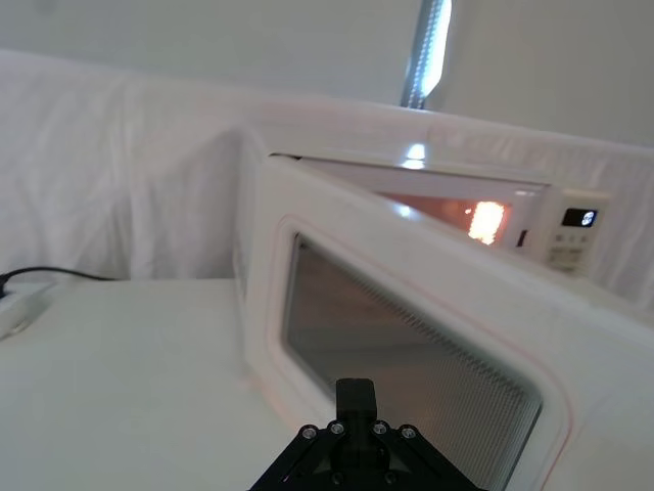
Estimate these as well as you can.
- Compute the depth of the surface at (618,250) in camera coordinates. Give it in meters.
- Approximately 1.130m.
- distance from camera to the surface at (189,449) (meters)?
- 0.362m.
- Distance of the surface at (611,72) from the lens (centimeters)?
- That's 112.4cm.
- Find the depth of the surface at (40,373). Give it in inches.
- It's roughly 16.5in from the lens.
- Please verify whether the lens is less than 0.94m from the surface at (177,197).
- yep
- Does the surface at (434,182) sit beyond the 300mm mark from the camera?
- yep
